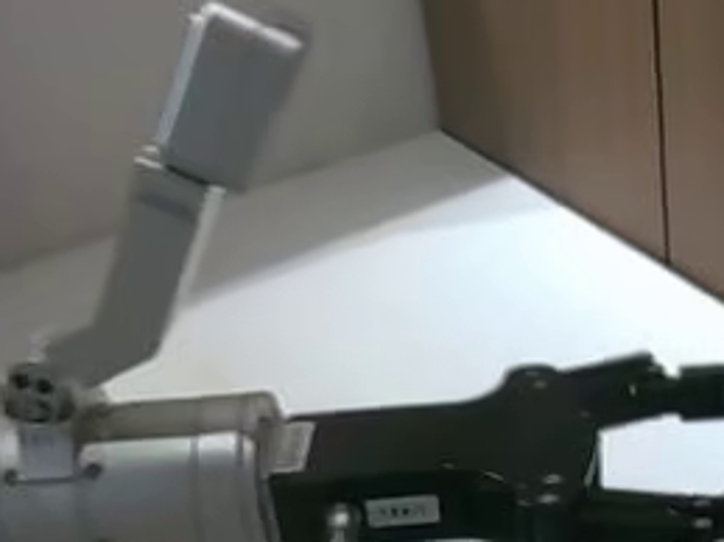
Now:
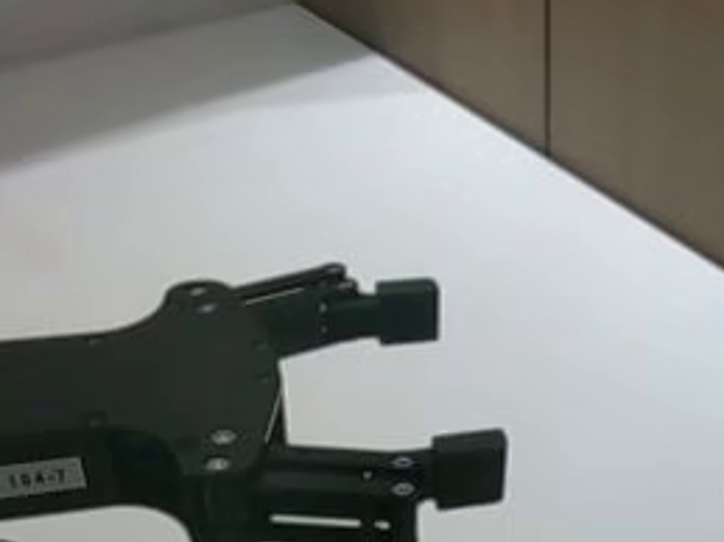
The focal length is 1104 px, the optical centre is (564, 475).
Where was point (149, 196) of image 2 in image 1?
[317, 321]
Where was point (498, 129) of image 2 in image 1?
[624, 243]
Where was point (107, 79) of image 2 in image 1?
[279, 213]
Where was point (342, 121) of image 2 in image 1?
[483, 242]
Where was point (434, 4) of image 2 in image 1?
[564, 131]
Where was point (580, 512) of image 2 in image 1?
out of view
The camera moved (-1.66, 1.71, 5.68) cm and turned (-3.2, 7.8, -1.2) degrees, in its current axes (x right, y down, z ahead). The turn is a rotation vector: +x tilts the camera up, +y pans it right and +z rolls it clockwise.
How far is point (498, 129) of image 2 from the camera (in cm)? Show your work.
Same point in image 1: (624, 243)
Lens distortion: small
Corrected for the turn = (624, 243) rotated by (3.2, -7.8, 1.2) degrees = (479, 177)
Parallax in y = 177 - 129 = 48 px
Pixels from centre = 177 - 475 = -298 px
Depth = (focal length * move down - pixels from centre * move ahead) / parallax = (1104 * 1.71 - (-298) * 5.68) / 48 = (1887.84 - (-1692.64)) / 48 = 3580.48 / 48 = 74.6 cm
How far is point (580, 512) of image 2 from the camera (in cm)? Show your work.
Same point in image 1: out of view, so can't triangulate
Estimated depth ~ 46.8 cm
